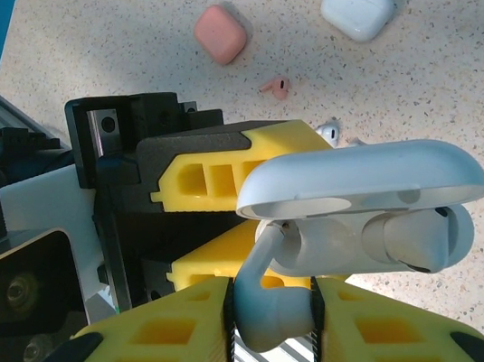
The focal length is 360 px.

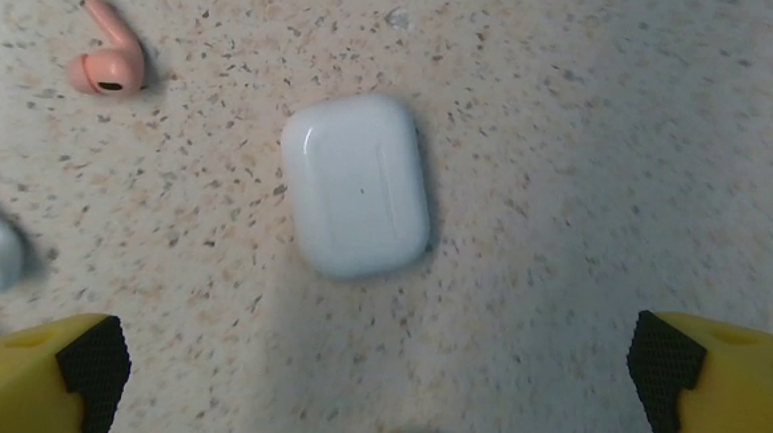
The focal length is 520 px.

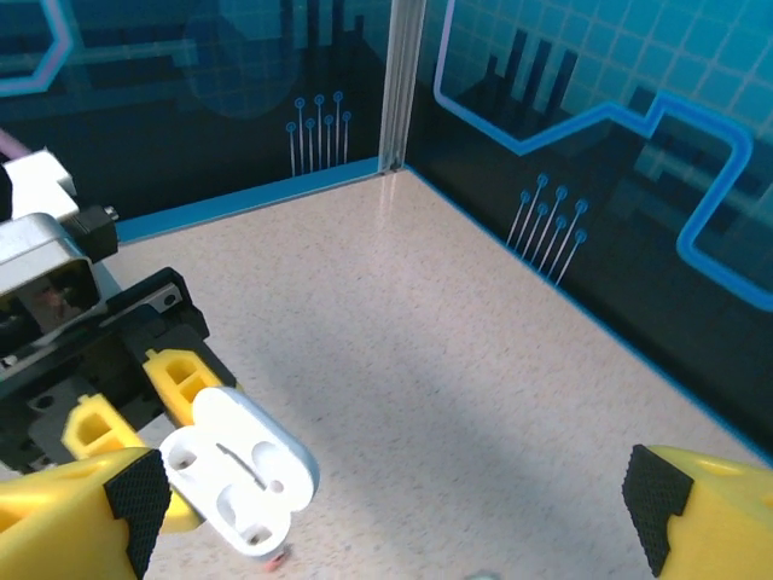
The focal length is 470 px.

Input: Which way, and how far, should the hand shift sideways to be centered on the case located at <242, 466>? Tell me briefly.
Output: Probably 2.3 in left.
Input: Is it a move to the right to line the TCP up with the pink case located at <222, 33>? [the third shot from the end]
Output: Nope
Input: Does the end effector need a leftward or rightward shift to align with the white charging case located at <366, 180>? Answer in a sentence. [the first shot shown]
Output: It's right for the white charging case located at <366, 180>.
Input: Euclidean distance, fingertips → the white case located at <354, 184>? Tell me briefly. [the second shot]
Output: 3.0 in.
